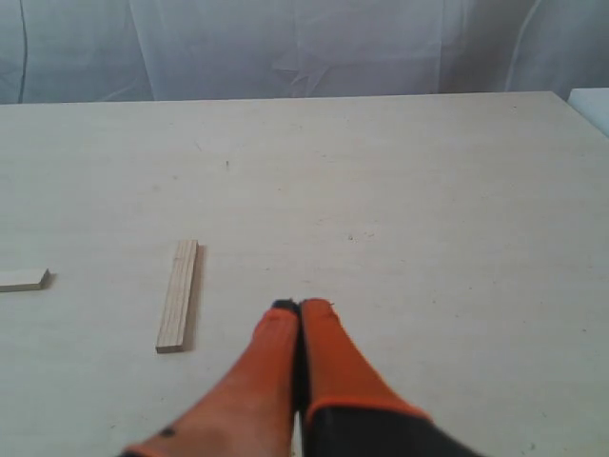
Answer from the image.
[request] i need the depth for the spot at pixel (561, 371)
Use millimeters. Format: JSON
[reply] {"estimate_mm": 305}
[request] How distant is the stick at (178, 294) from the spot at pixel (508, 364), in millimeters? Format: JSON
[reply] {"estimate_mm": 236}
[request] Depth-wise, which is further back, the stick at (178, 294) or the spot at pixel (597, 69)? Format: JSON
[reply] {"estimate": "spot at pixel (597, 69)"}
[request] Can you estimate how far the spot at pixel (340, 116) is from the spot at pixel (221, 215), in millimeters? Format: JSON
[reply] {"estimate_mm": 250}
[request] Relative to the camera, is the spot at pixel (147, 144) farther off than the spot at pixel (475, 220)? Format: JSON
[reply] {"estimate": true}
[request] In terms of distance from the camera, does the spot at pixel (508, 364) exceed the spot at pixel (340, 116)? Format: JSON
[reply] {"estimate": false}
